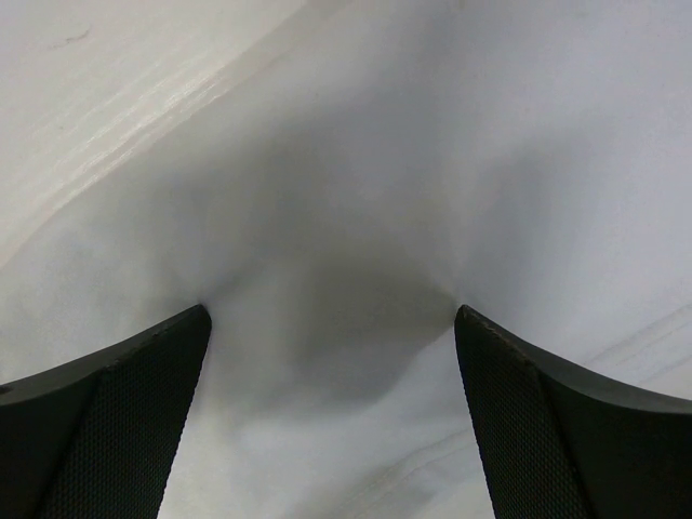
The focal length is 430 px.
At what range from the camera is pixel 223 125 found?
13.1 cm

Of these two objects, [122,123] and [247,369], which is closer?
[122,123]

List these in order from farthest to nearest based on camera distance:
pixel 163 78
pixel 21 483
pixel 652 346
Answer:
1. pixel 652 346
2. pixel 163 78
3. pixel 21 483

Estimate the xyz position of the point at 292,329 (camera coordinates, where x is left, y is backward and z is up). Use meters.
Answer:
(0.019, -0.153, -0.024)

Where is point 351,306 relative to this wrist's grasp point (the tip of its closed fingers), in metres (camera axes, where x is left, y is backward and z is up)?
(-0.008, -0.002, 0.001)

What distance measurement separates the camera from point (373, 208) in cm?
14.2

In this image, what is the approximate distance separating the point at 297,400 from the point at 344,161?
3.53 inches

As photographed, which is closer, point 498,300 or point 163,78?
point 163,78

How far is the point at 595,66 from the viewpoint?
134mm

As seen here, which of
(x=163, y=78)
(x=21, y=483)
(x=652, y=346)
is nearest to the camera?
(x=21, y=483)

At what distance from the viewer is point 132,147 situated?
131 mm

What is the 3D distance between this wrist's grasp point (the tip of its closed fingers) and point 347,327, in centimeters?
1.0

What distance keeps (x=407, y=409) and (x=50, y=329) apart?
0.437 ft

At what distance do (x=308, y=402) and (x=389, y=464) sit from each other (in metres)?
0.045

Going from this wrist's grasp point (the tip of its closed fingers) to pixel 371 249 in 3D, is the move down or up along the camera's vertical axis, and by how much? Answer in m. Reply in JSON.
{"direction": "up", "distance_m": 0.022}

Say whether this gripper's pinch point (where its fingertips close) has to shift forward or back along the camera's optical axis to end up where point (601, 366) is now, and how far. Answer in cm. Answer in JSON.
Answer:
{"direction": "forward", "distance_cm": 2.1}

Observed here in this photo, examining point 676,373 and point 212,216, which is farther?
point 676,373

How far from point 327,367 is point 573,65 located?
0.429ft

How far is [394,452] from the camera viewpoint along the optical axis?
17.1 centimetres

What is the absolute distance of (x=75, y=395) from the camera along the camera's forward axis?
0.076 meters

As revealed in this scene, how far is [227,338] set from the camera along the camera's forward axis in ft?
0.500

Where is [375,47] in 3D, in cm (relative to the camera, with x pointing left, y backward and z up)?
(-0.9, -12.7, 6.5)

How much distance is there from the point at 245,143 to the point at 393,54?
52 millimetres

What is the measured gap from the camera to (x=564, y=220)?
14.9cm

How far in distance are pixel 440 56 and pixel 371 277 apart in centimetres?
7.4

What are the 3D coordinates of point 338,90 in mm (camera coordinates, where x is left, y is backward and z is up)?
(2, -130, 53)

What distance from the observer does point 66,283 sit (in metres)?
0.143
